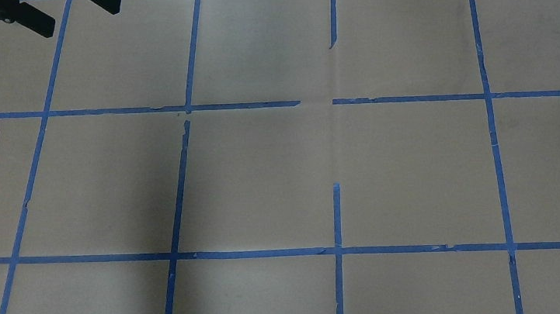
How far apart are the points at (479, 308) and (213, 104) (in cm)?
50.9
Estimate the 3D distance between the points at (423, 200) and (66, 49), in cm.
66.2
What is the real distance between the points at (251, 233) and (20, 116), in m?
0.45
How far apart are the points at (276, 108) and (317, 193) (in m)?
0.16
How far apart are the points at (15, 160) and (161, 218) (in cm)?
26.7
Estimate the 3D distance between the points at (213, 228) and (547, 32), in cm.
62.8
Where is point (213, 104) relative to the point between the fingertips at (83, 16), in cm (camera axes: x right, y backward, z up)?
5.8, -35.7, -8.3
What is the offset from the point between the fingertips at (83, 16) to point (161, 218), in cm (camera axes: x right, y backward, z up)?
-0.5, -27.9, -25.7
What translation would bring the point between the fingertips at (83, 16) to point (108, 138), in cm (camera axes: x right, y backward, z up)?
-10.9, -33.8, -13.9
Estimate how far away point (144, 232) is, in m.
0.81
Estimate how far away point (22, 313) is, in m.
0.77
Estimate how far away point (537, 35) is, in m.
0.91
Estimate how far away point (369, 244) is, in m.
0.78
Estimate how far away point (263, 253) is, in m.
0.79
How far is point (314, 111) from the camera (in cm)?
87.9
